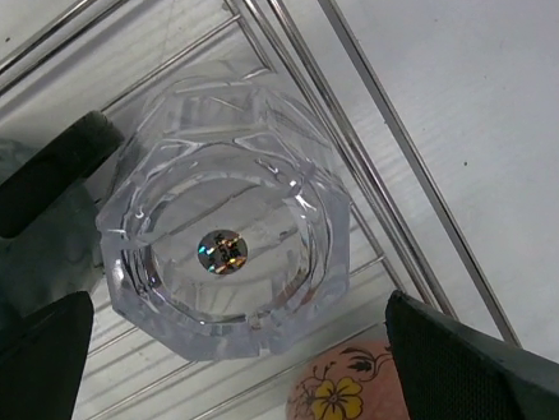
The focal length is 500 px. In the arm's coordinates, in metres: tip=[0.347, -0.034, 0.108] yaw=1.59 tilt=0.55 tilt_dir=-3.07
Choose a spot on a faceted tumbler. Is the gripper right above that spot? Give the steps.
Faceted tumbler: pixel (227, 249)
Spot straight below the gripper: (235, 291)
Offset right in the image: about -0.002 m
Offset up in the image: about 0.019 m
Image right, in the arm's axes = (cos(yaw), sin(yaw)) = (cos(1.59), sin(1.59)) = (-0.019, 1.000)
Image up, in the arm's axes = (-sin(yaw), cos(yaw)) = (-1.000, -0.019)
Move = offset right * image right + offset up * image up = -0.002 * (-0.019, 1.000) + 0.019 * (-1.000, -0.019) = (-0.019, -0.002) m
Target = tip + move = (0.347, -0.034) + (-0.019, -0.002) = (0.328, -0.036) m
Distance to move = sqrt((-0.019)^2 + (-0.002)^2) = 0.019 m
Lined up (within 0.02 m)? 0.019 < 0.02, so yes
